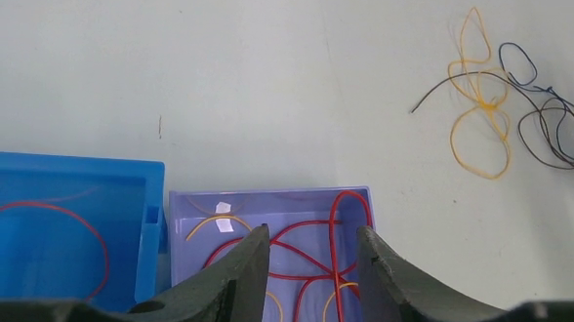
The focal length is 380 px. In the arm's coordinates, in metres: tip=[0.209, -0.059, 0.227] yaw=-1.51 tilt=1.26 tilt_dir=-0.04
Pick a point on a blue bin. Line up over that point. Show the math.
Blue bin: at (51, 254)
Spot straight below the gripper: (243, 290)
Error right in the picture ~ -0.158 m
Error up in the picture ~ 0.026 m
Picture right, in the arm's axes = (cos(yaw), sin(yaw)) = (cos(-1.51), sin(-1.51)) = (0.061, -0.998)
Picture up, in the arm's axes = (-sin(yaw), cos(yaw)) = (0.998, 0.061)
Move = error right * picture right + error up * picture up = -0.158 * (0.061, -0.998) + 0.026 * (0.998, 0.061) = (0.016, 0.159) m
Target = tip + move = (0.209, -0.059) + (0.016, 0.159) = (0.225, 0.100) m
Length of the move = sqrt(0.016**2 + 0.159**2) = 0.160 m
Lined up before the move (within 0.02 m)? 0.160 >= 0.02, so no
